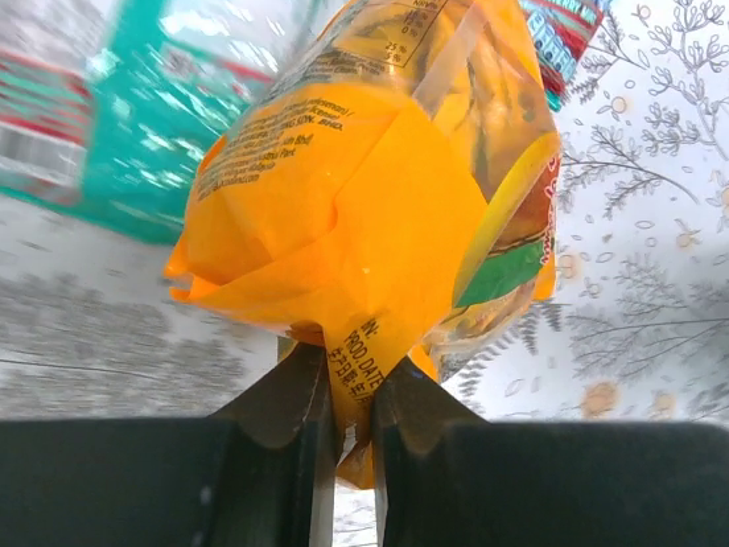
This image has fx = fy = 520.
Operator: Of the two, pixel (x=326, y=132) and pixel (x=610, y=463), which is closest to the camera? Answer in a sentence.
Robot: Checking pixel (x=326, y=132) against pixel (x=610, y=463), the one with less depth is pixel (x=610, y=463).
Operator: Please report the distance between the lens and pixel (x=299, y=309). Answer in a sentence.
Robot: The estimated depth of pixel (x=299, y=309) from the camera is 8.8cm.
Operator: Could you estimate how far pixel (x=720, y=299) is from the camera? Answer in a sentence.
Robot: Looking through the camera, pixel (x=720, y=299) is about 31.5cm away.
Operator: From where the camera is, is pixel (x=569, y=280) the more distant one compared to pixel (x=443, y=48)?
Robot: Yes
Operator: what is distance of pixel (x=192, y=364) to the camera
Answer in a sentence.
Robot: The distance from the camera to pixel (x=192, y=364) comes out to 25.3cm.
